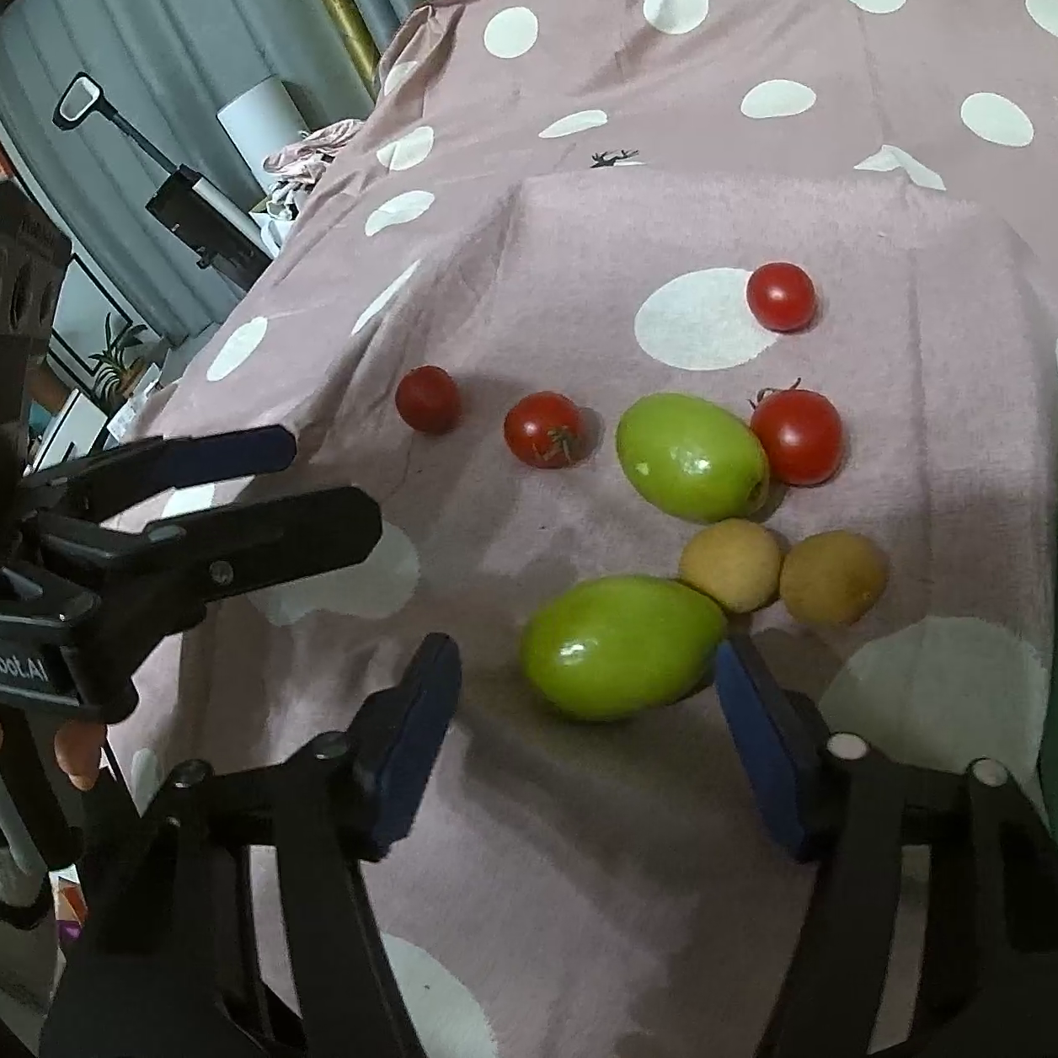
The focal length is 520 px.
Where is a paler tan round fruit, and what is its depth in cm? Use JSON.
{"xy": [734, 561], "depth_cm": 12.8}
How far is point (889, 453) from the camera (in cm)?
14.3
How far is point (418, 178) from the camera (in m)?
0.42
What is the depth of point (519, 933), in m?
0.10
